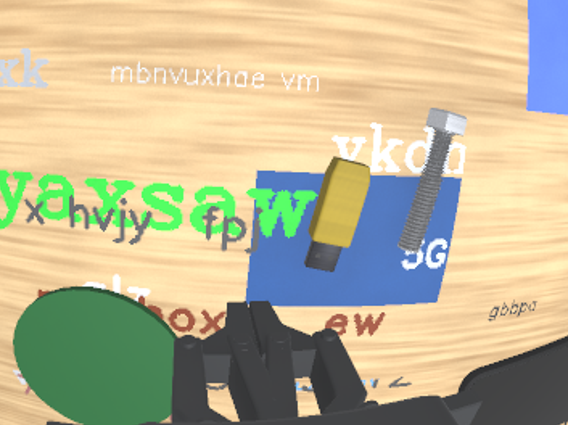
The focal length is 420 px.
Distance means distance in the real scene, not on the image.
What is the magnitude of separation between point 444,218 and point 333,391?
0.10 m

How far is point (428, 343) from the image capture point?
0.20m

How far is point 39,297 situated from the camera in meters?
0.17

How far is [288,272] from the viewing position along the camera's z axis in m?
0.17

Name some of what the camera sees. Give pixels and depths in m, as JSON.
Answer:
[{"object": "bolt", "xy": [432, 176], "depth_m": 0.160}, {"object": "plug", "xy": [337, 211], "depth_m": 0.158}, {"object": "coaster", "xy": [97, 356], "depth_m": 0.173}, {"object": "phone", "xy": [552, 382], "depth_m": 0.214}]

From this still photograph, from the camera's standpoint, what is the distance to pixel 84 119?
14.6 centimetres

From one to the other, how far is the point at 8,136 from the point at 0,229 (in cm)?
4.3

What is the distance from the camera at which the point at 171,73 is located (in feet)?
0.48

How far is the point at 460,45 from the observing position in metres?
0.16

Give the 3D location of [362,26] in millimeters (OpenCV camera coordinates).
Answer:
(33, -69, 150)

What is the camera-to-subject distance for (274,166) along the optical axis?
0.528 feet

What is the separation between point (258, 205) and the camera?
0.540 feet

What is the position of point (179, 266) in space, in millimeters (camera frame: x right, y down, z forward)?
(-42, 23, 168)

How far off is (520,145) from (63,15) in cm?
20.4
